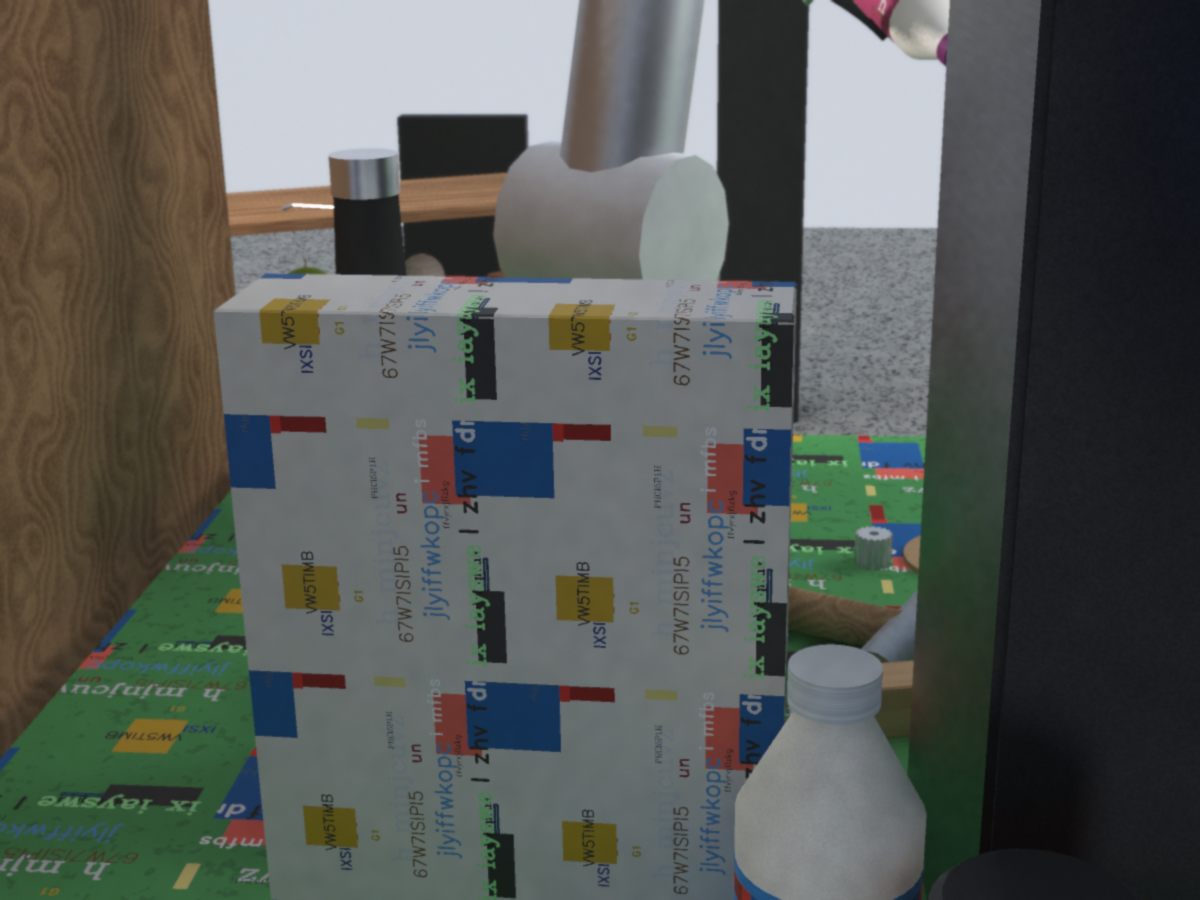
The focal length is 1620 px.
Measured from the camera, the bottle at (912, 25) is 1.302 meters away.
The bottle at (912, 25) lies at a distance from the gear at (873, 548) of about 0.502 meters.
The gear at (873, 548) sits 1.011 meters from the camera.
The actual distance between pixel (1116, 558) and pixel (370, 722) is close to 0.267 meters.
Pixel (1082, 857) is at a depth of 0.531 meters.
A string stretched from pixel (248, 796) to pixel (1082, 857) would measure 0.410 meters.
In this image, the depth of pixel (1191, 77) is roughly 0.446 meters.
